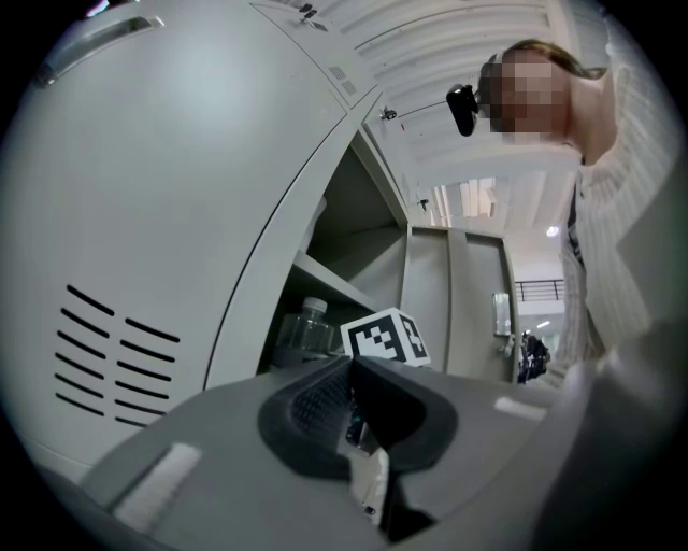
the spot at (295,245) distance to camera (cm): 11.9
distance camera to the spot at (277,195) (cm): 10.7
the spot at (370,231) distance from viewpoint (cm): 47.0
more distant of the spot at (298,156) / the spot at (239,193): spot at (298,156)
